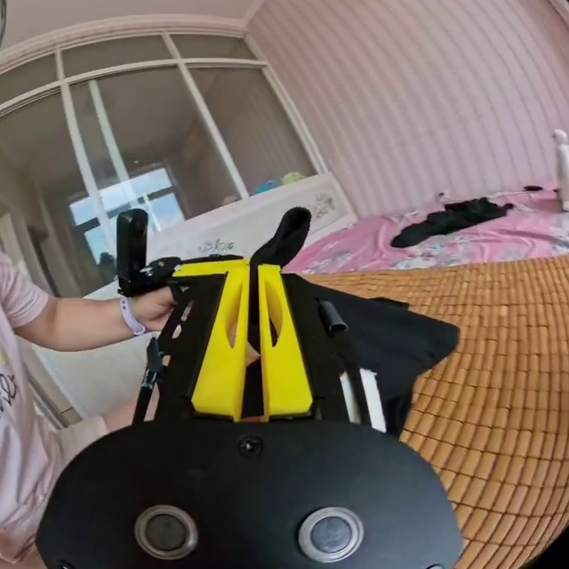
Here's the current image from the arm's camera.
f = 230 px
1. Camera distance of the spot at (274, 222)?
About 1.691 metres
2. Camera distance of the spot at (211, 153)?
About 1.628 metres
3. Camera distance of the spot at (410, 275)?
About 0.867 metres
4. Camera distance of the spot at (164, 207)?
About 1.468 metres
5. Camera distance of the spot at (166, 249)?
About 1.298 metres
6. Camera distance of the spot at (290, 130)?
About 2.068 metres
